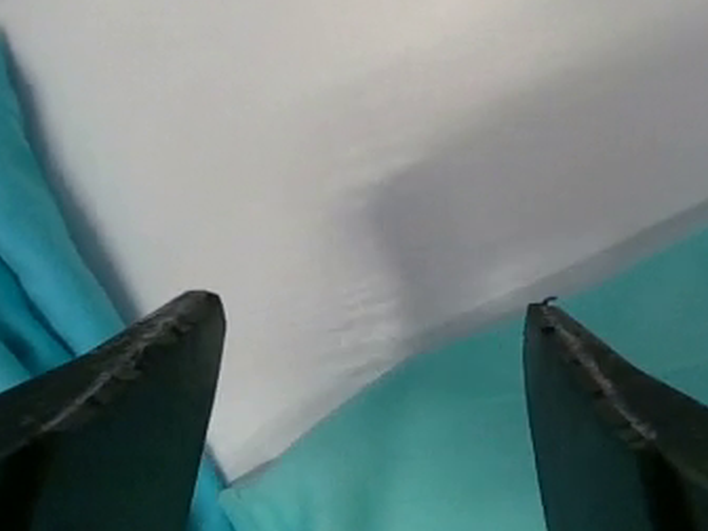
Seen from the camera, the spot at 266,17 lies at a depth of 0.193 meters.
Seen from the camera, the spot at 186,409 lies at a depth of 0.127 meters.
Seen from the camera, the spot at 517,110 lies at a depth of 0.176 meters.
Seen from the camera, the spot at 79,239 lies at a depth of 0.222 meters.
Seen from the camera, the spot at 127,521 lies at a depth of 0.103 meters.
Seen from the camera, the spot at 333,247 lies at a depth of 0.197 meters.
